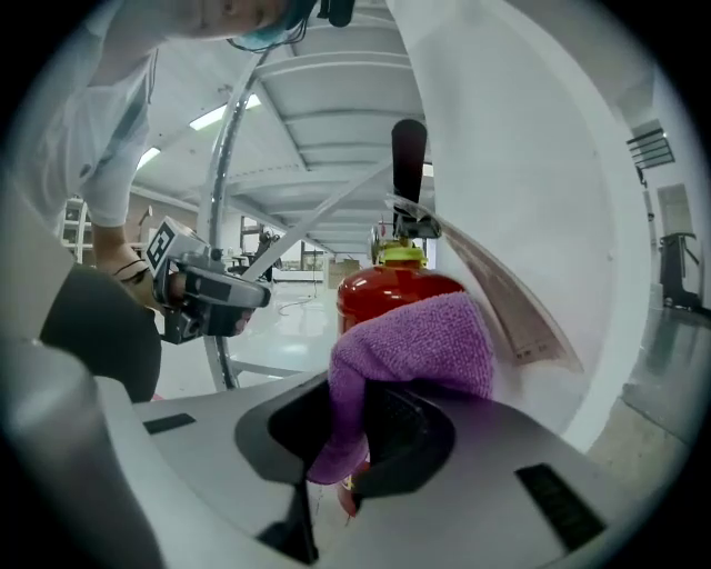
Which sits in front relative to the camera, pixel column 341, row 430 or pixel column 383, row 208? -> pixel column 341, row 430
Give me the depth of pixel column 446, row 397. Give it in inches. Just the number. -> 2.4
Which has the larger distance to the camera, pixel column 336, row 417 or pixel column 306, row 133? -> pixel column 306, row 133
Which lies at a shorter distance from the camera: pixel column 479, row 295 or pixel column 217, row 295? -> pixel column 479, row 295
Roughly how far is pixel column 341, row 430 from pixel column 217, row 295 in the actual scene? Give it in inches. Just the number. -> 6.9
